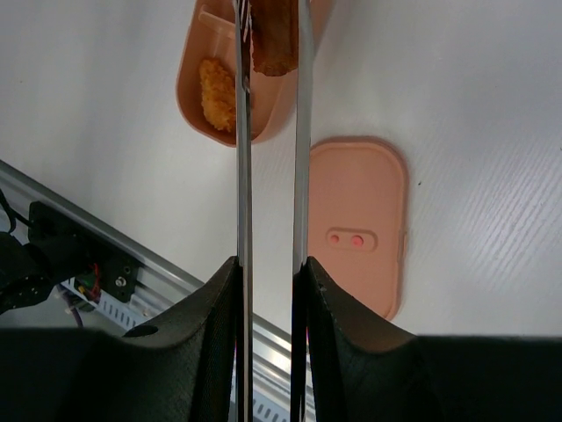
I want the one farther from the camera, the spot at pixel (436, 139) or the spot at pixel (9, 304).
The spot at pixel (9, 304)

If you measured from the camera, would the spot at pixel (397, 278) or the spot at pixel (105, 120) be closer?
The spot at pixel (397, 278)

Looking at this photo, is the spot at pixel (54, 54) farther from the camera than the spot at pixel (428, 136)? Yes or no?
Yes

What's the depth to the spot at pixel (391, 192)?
302 mm

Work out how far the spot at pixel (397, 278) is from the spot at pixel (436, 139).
128 mm

